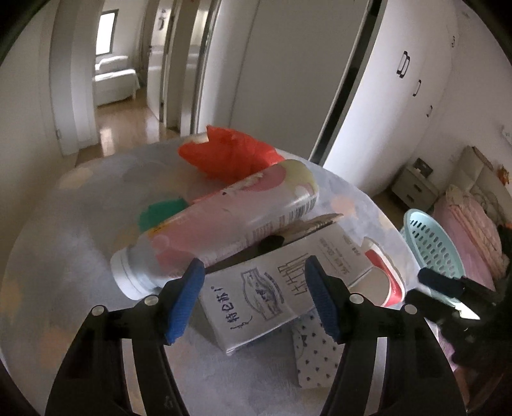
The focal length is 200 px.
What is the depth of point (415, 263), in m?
0.206
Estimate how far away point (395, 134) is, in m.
0.917
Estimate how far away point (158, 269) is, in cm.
10.4
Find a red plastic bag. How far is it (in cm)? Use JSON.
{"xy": [230, 154], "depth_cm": 20.0}
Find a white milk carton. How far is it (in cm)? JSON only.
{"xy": [275, 288], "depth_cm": 11.8}
